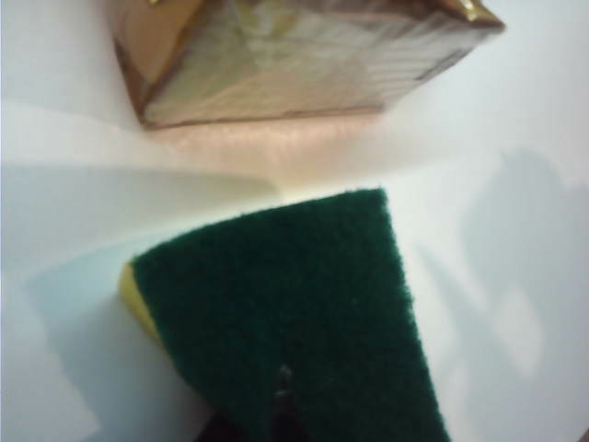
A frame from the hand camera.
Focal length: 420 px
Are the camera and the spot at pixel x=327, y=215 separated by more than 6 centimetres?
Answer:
yes
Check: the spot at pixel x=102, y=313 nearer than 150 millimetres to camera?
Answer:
yes
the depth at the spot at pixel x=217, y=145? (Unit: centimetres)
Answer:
12.5 centimetres
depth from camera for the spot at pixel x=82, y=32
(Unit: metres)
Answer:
0.111 metres
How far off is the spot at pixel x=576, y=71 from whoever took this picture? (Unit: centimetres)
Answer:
27.3 centimetres
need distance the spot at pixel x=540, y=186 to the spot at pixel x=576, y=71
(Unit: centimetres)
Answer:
11.1 centimetres
